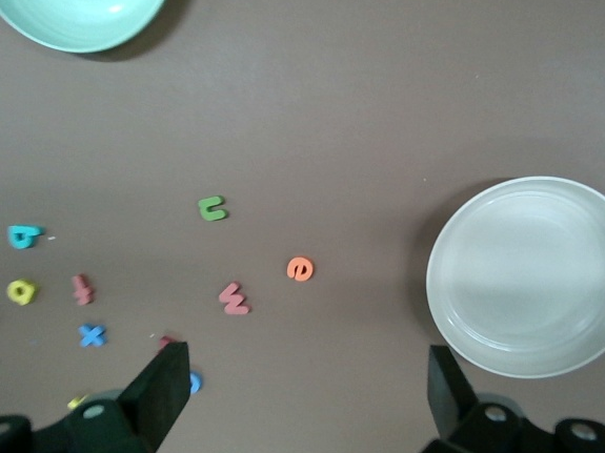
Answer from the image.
In this wrist-cam shot, is the round shallow medium-blue plate @ (76, 2) on the left or the right side of the fingers?
Left.

In the gripper frame, how far must I translate up or down so I'm aligned with the round shallow medium-blue plate @ (76, 2)? [centimetres] Round it. Say it as you would aloud.
Up: twenty-three centimetres.

How far ahead of your fingertips is the round shallow medium-blue plate @ (76, 2), counting only the way the gripper faces? [centimetres] Round it. Say it as you would aloud.
Twenty-six centimetres.

